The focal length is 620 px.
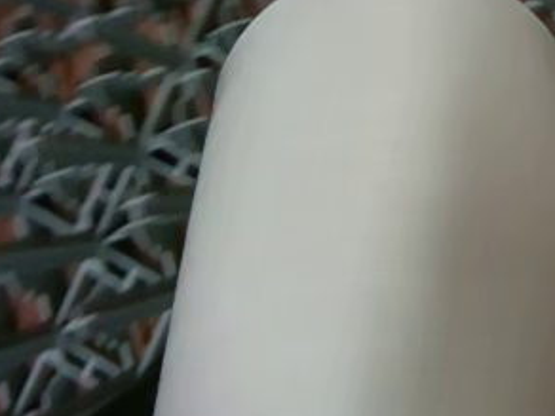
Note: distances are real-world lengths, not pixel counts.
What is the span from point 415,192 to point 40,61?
0.324 m

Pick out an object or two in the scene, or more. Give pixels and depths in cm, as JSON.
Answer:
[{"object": "grey dish rack", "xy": [21, 116], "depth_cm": 34.5}, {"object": "small white cup", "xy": [403, 211], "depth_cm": 7.2}]

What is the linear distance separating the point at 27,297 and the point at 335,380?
0.329 m

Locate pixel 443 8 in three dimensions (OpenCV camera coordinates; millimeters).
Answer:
(25, -30, 88)

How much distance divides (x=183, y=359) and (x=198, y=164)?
251mm

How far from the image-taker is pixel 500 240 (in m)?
0.070

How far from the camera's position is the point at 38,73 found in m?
0.356

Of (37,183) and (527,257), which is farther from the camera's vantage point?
(37,183)

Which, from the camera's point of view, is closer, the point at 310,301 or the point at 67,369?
the point at 310,301

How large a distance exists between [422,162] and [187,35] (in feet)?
0.886

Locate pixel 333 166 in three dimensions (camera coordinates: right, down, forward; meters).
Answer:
(0.007, -0.005, 0.078)

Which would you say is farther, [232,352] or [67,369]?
[67,369]

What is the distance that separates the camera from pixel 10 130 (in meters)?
0.353

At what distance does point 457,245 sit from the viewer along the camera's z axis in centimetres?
6.9

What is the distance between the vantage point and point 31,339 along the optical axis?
357mm

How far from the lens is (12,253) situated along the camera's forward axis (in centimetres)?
29.3

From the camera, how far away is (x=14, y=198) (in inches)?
13.93

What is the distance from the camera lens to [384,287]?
0.068 metres
